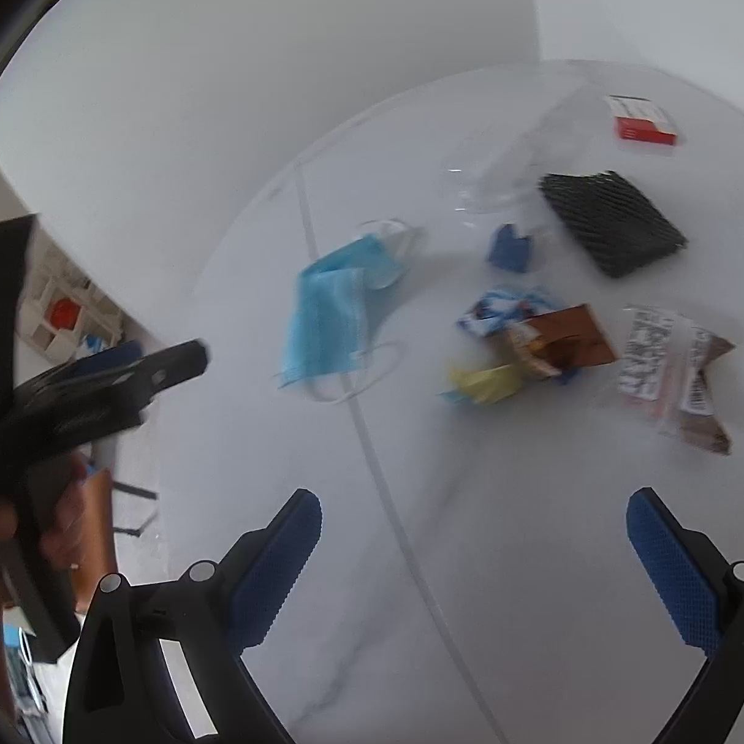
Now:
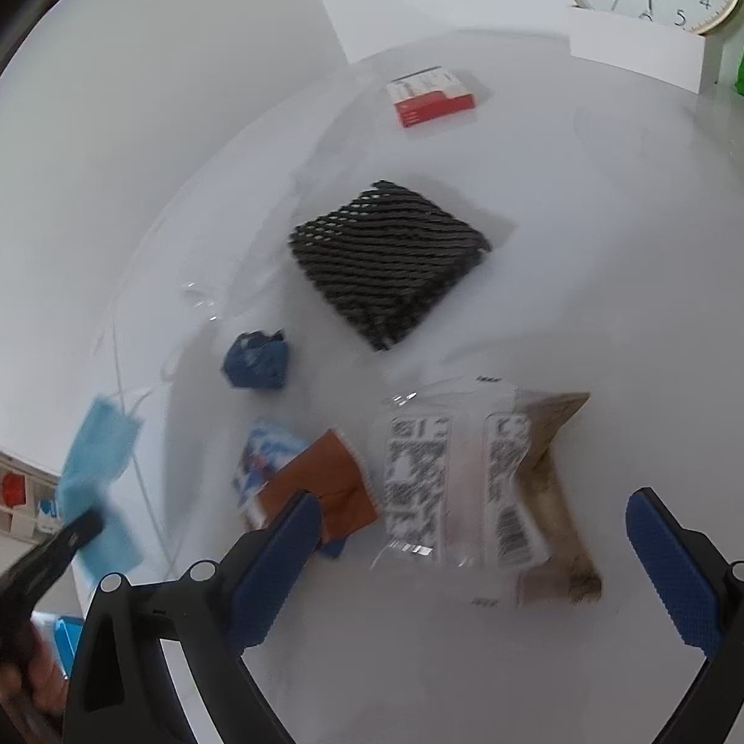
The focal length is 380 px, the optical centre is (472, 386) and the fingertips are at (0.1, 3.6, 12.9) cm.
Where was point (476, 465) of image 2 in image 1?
[686, 347]
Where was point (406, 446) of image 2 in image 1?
[646, 325]
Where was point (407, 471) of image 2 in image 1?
[644, 338]
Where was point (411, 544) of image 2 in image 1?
[636, 379]
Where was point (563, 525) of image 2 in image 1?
[713, 406]
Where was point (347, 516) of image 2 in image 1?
[591, 355]
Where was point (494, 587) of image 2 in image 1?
[674, 425]
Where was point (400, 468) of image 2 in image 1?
[640, 335]
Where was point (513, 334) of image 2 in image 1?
[691, 301]
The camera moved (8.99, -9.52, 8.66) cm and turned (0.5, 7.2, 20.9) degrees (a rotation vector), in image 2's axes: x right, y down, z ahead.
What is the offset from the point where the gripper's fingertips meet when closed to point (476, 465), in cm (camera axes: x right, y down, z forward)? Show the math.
In image 1: (686, 347)
Lens distortion: too large to triangulate
Estimated depth ~ 14.2 cm
Right of the camera = (x - centre x) * depth / focal length = (476 - 472) * 14.2 / 380 = 0.1 cm
Down from the camera = (y - centre y) * depth / focal length = (465 - 386) * 14.2 / 380 = 3.0 cm
From the fingertips = (right, down, depth) - fingertips = (0.1, 3.0, 14.2) - (0.1, 3.6, 12.9) = (0.0, -0.6, 1.3) cm
Between the fingers? maybe
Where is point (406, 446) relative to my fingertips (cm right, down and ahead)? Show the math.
In image 1: (646, 325)
Lens distortion: too large to triangulate
Estimated depth ~ 15.2 cm
Right of the camera = (x - centre x) * depth / focal length = (406 - 472) * 15.2 / 380 = -2.6 cm
Down from the camera = (y - centre y) * depth / focal length = (446 - 386) * 15.2 / 380 = 2.4 cm
From the fingertips = (right, down, depth) - fingertips = (-2.6, 2.4, 15.2) - (0.1, 3.6, 12.9) = (-2.7, -1.2, 2.3) cm
Between the fingers? no
